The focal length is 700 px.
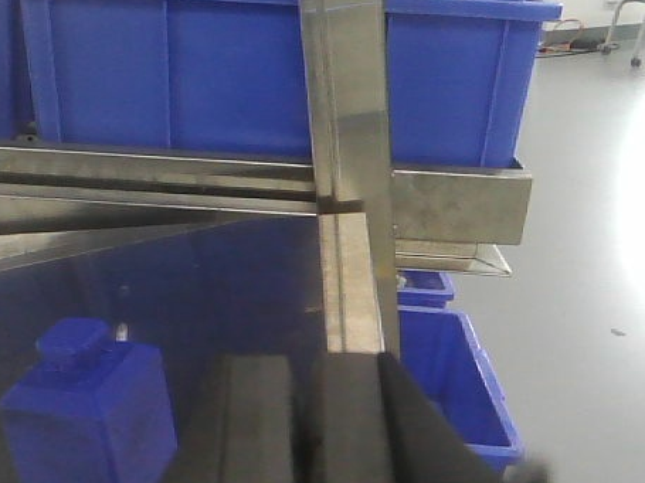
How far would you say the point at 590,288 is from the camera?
2038 mm

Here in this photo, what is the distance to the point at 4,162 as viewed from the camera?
60.3 cm

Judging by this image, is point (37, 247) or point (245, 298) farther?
point (37, 247)

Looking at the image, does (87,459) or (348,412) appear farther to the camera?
(87,459)

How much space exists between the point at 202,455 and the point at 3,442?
279mm

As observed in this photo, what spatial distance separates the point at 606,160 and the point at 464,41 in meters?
2.61

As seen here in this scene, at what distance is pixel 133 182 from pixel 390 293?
0.812 ft

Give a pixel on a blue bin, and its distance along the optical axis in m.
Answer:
(454, 378), 1.253 m

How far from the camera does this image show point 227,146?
644 mm

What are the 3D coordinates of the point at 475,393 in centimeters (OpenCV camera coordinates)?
(24.5, 24.3, 113.9)

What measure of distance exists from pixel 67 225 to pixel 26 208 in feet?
0.12

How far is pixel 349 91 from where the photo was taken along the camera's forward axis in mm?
568

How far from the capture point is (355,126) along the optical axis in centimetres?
57.9

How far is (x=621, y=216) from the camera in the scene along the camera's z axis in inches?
97.18

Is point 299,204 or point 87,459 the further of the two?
point 299,204

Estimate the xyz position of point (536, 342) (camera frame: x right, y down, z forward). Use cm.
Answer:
(54.3, 25.5, 180.5)

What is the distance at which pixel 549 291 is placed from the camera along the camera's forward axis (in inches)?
80.09

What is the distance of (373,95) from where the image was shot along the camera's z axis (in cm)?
56.9
